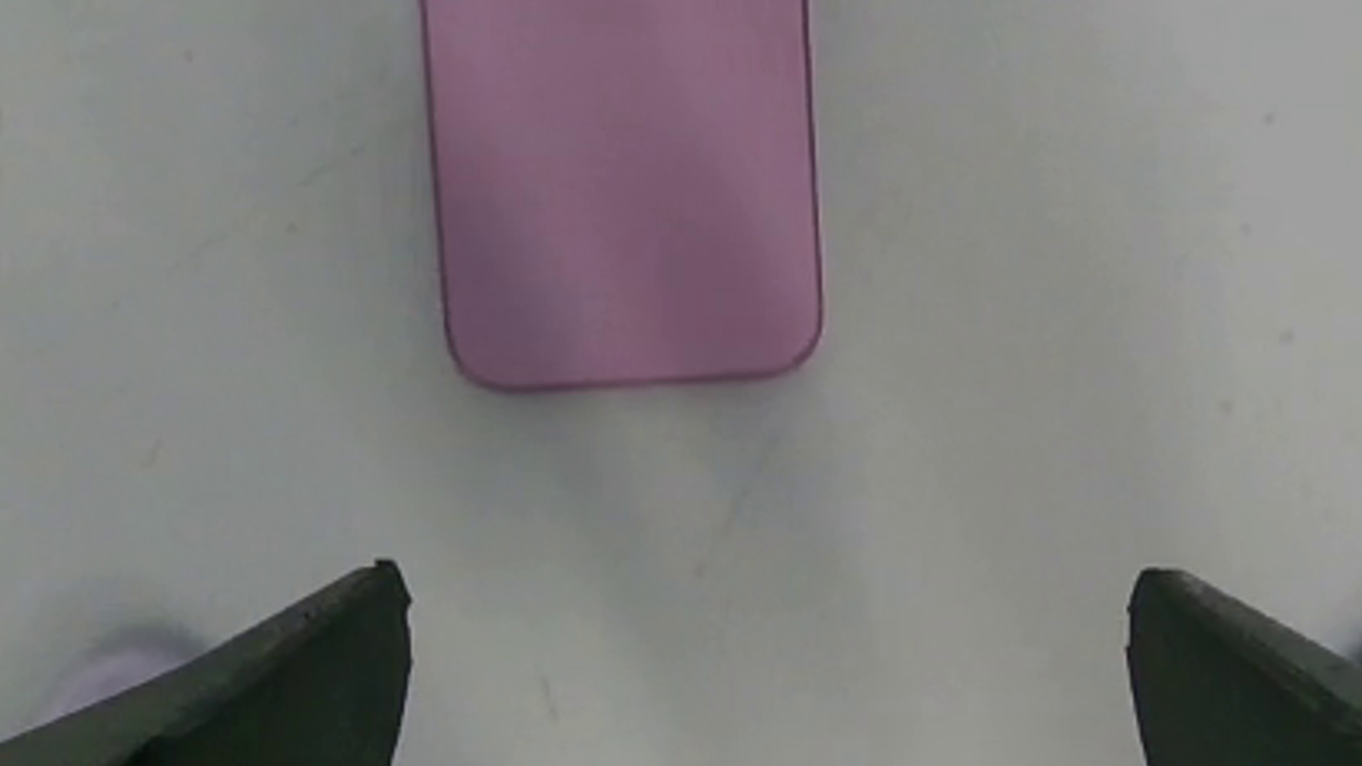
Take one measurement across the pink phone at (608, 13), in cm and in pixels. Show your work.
True size ≈ 7.3 cm
Edges: (421, 24), (808, 3)
Size in pixels = √((808 - 421)² + (24 - 3)²) = 388 px
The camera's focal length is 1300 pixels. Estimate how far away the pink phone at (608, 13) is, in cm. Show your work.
Distance = focal length · true size / size in pixels = 1300 · 7.3 / 388 = 24.5 cm
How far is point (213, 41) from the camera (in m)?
0.245
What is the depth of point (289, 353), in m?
0.249
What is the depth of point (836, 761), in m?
0.259
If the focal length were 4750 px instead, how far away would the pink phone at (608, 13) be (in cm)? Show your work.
Distance = focal length · true size / size in pixels = 4750 · 7.3 / 388 = 89.4 cm
